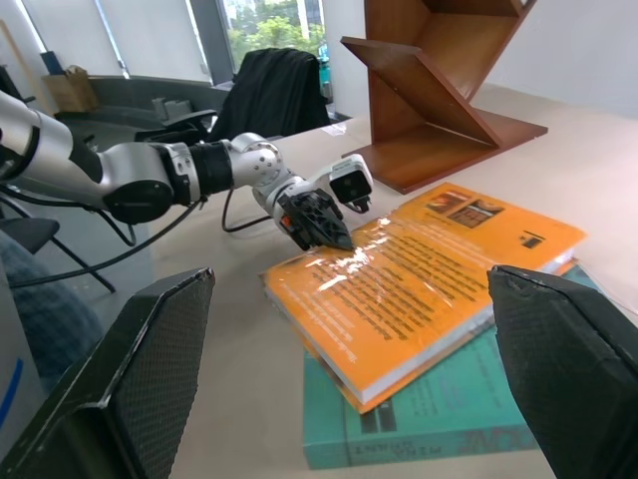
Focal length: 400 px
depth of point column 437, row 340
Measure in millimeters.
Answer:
approximately 261mm
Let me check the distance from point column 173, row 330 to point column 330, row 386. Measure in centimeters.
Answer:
approximately 22.0cm
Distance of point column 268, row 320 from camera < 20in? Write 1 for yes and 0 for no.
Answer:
1
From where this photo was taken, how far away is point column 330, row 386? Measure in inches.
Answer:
approximately 10.8in
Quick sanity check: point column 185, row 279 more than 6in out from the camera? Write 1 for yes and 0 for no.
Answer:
0
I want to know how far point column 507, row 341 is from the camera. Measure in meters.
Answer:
approximately 0.090m
